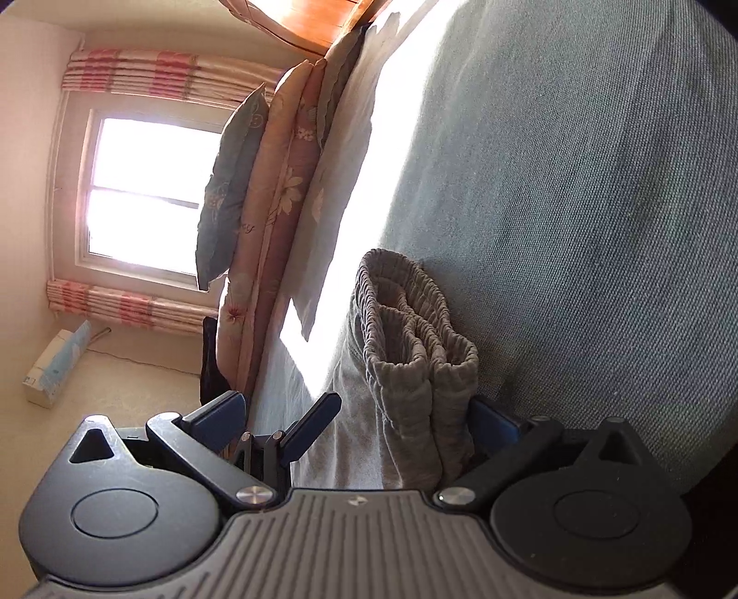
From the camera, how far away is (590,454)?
0.210 ft

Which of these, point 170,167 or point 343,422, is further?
point 170,167

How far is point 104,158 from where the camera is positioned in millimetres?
2076

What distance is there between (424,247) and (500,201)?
0.089 meters

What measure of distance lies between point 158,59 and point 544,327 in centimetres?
277.6

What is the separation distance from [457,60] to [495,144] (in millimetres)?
132

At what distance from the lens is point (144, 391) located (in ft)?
8.043

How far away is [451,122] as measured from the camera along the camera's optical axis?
9.14 inches

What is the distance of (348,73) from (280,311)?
742mm

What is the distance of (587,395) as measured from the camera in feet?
0.359

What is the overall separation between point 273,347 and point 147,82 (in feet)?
7.475

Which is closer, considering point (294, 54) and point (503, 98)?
point (503, 98)

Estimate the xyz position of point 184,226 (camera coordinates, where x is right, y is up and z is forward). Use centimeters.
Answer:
(-146.9, 77.5, 260.4)

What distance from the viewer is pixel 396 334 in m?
0.157

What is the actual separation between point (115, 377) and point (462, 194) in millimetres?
3136

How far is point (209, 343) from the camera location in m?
1.398

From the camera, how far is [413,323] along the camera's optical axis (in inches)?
6.17

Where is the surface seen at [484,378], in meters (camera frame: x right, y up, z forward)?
(0.066, -0.032, 0.168)

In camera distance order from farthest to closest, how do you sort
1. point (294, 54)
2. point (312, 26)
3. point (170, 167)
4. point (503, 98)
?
point (170, 167) > point (294, 54) > point (312, 26) > point (503, 98)

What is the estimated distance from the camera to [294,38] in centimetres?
109.1

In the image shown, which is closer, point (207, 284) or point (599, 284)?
point (599, 284)

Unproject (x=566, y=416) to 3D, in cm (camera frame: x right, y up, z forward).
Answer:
(8.5, -4.1, 11.7)

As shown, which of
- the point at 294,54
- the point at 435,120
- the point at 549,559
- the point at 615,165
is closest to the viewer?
the point at 549,559
